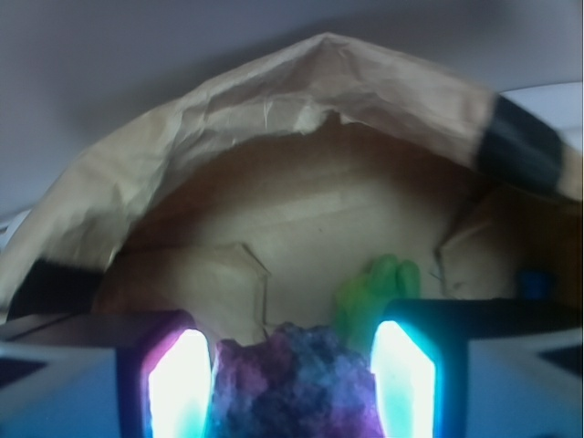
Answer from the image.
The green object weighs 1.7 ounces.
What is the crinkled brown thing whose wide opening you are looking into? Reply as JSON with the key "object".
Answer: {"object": "paper bag"}
how far is the green toy at (373, 295) from the surface at (147, 174) in real life
Don't use digits.
Answer: five inches
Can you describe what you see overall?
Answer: I am looking into an open brown paper bag with a soft-looking green object inside and something small and blue off to the right. My two gripper fingers, lit brightly in pink and cyan, come in from the bottom with a dark, fuzzy lump between them. A plain grey surface is visible beyond the bag.
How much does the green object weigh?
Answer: The green object weighs 1.7 ounces.
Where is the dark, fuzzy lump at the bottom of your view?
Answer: Between your gripper fingers
